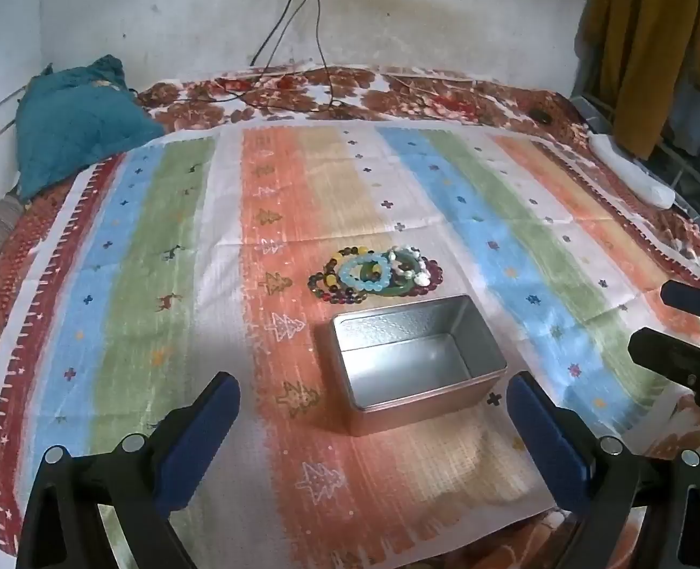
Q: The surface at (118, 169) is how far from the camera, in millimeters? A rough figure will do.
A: 555 mm
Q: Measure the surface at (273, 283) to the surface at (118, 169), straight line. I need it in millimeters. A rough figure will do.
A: 508 mm
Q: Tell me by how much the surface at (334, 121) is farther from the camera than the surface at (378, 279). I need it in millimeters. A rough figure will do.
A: 346 mm
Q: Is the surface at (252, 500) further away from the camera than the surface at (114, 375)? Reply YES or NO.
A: NO
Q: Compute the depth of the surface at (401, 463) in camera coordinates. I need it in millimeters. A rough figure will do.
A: 259 mm
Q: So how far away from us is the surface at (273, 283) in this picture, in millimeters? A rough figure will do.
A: 390 mm
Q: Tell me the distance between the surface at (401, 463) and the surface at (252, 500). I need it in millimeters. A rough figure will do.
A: 133 mm
